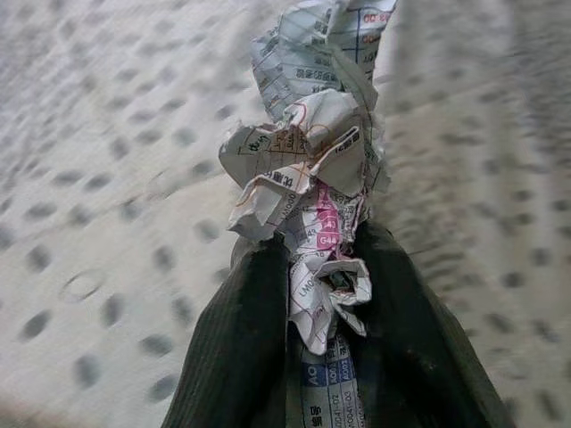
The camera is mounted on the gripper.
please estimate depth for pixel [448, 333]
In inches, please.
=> about 2.4 in
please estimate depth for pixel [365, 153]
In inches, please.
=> about 3.5 in
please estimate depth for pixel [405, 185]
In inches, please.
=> about 5.4 in
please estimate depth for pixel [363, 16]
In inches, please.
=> about 3.2 in
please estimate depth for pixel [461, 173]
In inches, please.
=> about 5.6 in
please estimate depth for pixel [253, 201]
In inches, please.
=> about 3.2 in
